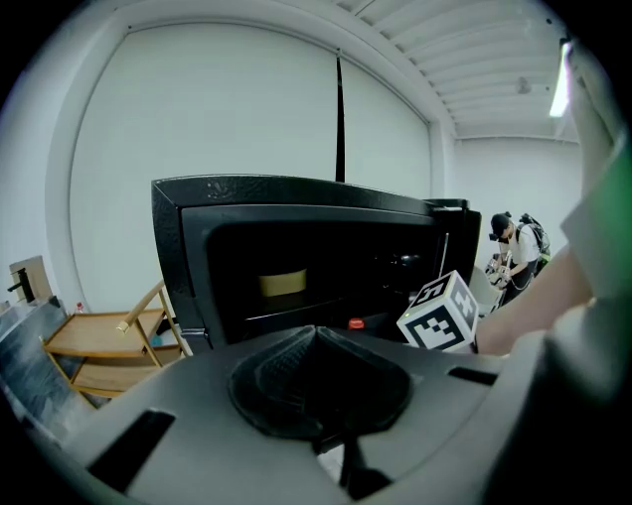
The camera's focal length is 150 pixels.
### How far does the point at x=327, y=143 lie from the point of view of this shot?
953 millimetres.

### Is the point at x=251, y=118 farther from the camera than the point at x=358, y=172? Yes or no?
No.

### Compute the depth of the point at x=350, y=161 in camera coordinates.
1058 millimetres.

